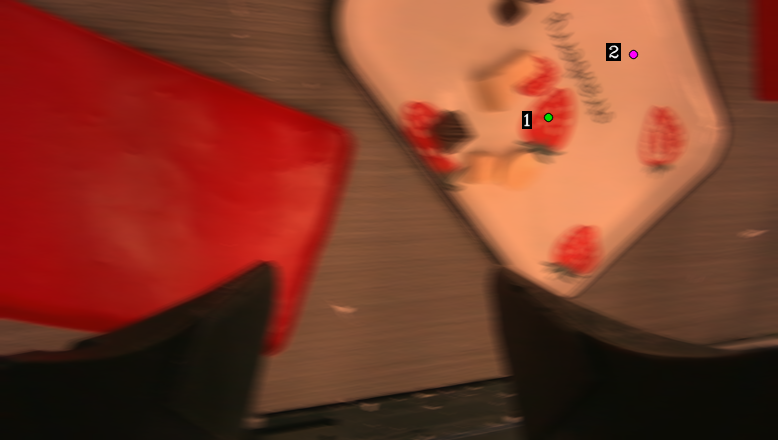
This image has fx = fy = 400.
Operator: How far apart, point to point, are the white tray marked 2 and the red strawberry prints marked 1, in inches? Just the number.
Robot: 3.9
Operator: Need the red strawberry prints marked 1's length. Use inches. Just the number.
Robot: 2.3
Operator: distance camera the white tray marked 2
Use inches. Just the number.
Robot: 13.8
